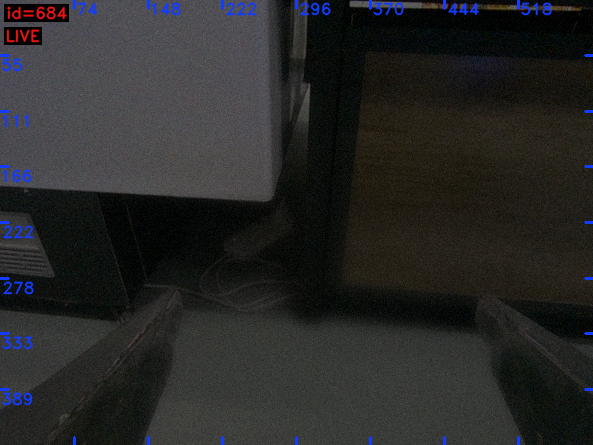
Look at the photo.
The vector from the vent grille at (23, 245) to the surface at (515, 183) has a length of 88.7 centimeters.
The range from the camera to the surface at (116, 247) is 71.3 centimeters.
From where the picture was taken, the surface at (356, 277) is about 71.8 centimeters away.
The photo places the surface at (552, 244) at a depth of 62.9 centimeters.
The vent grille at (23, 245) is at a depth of 70.8 centimeters.
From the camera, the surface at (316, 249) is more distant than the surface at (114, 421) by 61.4 centimeters.
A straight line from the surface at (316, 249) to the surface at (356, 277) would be 10.3 centimeters long.
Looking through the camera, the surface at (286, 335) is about 79.1 centimeters away.
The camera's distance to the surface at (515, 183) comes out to 57.5 centimeters.
